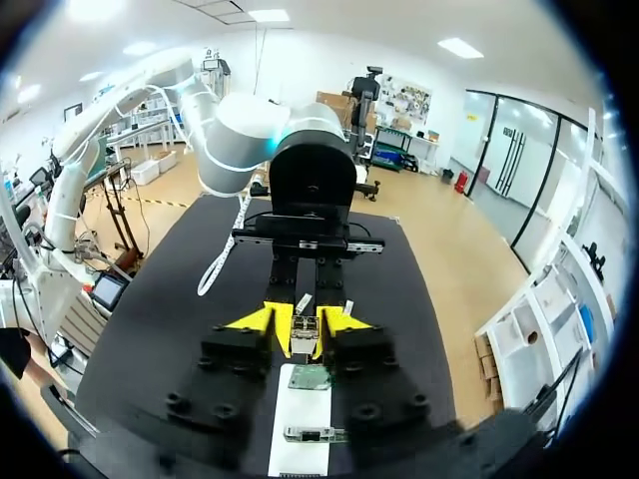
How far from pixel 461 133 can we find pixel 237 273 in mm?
5216

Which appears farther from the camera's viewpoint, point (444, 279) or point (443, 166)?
point (443, 166)

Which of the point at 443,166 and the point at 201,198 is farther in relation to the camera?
the point at 443,166

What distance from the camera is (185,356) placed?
26.0 cm

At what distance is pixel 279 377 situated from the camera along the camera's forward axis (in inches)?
10.46

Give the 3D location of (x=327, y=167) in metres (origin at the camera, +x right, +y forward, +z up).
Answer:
(0.016, 0.145, 0.047)

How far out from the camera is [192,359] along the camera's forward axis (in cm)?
25.9

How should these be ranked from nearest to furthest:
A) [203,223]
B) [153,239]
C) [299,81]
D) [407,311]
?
[407,311] < [203,223] < [153,239] < [299,81]

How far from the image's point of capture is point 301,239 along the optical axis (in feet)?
0.577

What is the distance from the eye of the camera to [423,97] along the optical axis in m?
3.115

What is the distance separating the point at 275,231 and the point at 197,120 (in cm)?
32.0

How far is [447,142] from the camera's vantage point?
3.621 meters

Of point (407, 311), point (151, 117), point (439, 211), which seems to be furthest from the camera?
point (151, 117)

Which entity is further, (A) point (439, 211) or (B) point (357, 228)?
(A) point (439, 211)

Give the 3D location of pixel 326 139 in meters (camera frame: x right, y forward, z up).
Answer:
(0.016, 0.142, 0.068)

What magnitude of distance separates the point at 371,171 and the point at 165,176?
3.204 meters

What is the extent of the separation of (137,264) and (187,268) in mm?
1333

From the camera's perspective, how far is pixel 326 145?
0.444ft

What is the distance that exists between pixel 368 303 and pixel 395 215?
2.072 m

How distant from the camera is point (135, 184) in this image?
7.284ft

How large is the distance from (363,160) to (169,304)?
3419mm

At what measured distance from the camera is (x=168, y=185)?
7.354ft

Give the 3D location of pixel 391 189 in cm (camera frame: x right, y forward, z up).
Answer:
(124.1, 280.9, 62.4)
